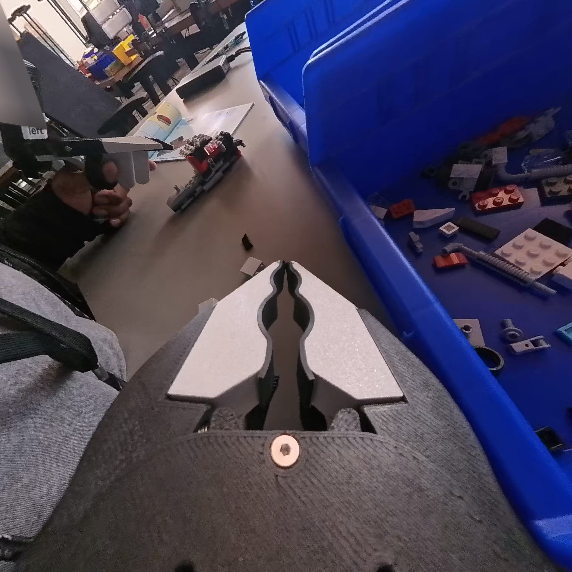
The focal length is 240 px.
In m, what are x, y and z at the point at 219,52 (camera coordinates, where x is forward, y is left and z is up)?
(0.609, 0.170, 0.594)

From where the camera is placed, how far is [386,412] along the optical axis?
6.2 centimetres

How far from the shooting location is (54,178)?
319 millimetres

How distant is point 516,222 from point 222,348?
188mm

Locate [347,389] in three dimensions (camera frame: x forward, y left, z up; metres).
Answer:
(0.067, -0.017, -0.029)

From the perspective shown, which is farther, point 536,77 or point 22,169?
point 22,169

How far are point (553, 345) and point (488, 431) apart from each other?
0.078m

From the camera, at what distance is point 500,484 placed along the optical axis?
2.89 inches

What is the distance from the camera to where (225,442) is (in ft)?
0.169

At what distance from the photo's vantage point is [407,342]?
0.355 feet

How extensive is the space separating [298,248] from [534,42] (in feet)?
0.629

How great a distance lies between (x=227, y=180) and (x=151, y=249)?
13.3 cm

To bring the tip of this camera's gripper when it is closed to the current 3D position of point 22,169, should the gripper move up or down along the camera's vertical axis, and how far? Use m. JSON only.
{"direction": "up", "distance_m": 0.136}

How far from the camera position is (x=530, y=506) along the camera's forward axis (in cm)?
6.6

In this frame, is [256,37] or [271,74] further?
[271,74]

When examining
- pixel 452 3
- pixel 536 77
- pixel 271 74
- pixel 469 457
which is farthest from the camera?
pixel 271 74

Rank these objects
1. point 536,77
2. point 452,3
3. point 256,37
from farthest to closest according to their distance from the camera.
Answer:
point 256,37
point 536,77
point 452,3

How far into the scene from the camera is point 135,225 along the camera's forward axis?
0.360 m

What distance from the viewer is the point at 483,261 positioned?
14.2cm

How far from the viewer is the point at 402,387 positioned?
68 millimetres

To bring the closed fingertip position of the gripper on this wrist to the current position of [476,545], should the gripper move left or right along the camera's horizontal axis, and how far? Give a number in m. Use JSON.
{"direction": "right", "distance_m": 0.033}

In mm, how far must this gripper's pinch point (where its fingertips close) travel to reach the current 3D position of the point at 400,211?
99

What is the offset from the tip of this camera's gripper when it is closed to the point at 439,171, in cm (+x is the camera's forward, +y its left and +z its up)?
(2.5, -11.5, 7.0)

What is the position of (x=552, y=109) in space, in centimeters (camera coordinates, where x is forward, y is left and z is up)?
(16.8, -18.7, 12.4)

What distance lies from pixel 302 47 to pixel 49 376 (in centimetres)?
41.2

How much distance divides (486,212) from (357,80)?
11.8cm

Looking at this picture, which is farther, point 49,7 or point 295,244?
point 49,7
